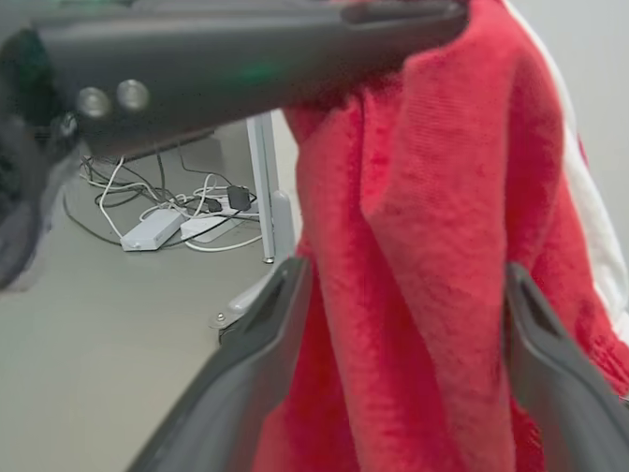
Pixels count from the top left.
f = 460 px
the spot at pixel column 370, row 144 depth (from camera): 9 cm.
the spot at pixel column 391, row 83 depth (from camera): 9 cm.
the spot at pixel column 167, row 214 depth (from camera): 134 cm.
the spot at pixel column 249, row 343 depth (from camera): 8 cm.
